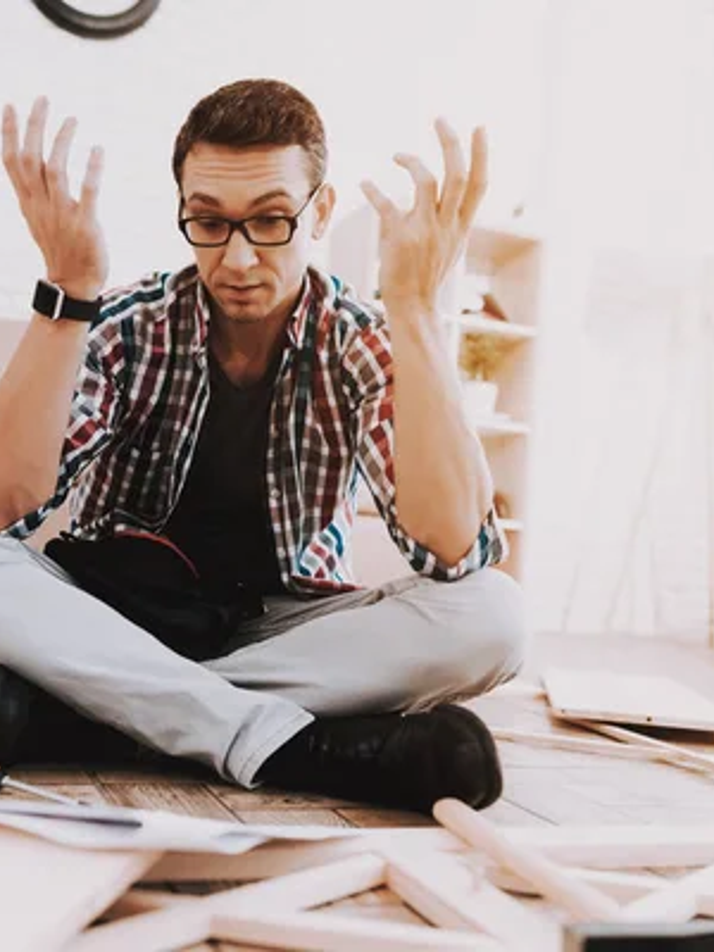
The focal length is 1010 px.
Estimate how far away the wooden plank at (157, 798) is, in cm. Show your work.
Opposite edges: (96, 789), (228, 807)
Actual size ≈ 13.6 cm
Apparent size = √((228 − 96)² + (807 − 789)²) = 133 px
Depth = focal length × actual size ÷ apparent size = 1010 × 13.6 ÷ 133 = 103.3 cm
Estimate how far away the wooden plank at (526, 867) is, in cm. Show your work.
Opposite edges: (434, 806), (611, 920)
Actual size ≈ 15.6 cm
Apparent size = √((611 − 434)² + (920 − 806)²) = 211 px
Depth = focal length × actual size ÷ apparent size = 1010 × 15.6 ÷ 211 = 74.7 cm
